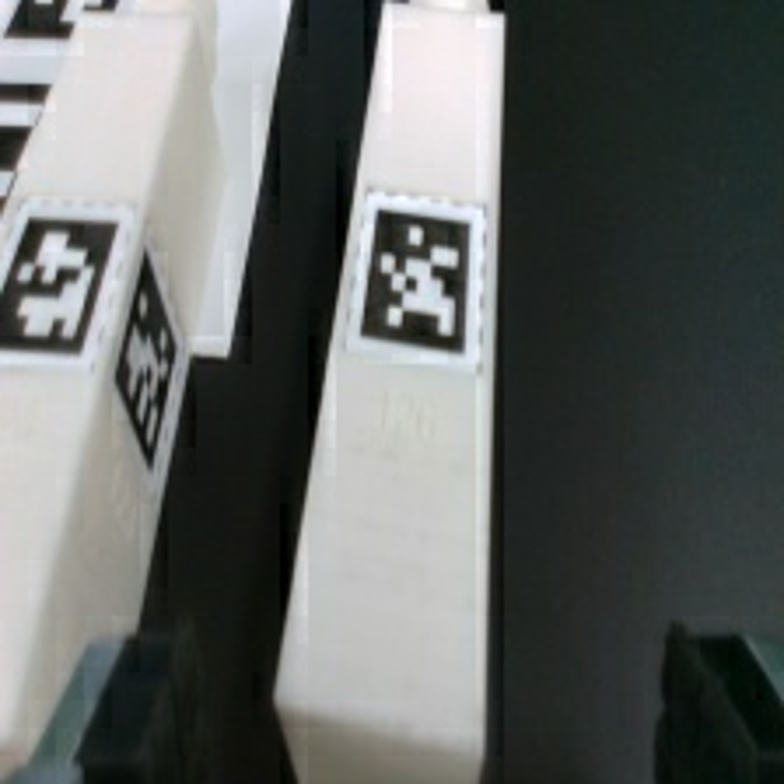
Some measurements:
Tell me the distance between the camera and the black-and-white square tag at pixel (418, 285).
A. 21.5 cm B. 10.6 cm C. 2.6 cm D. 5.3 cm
B
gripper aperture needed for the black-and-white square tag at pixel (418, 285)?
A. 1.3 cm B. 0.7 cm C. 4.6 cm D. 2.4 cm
D
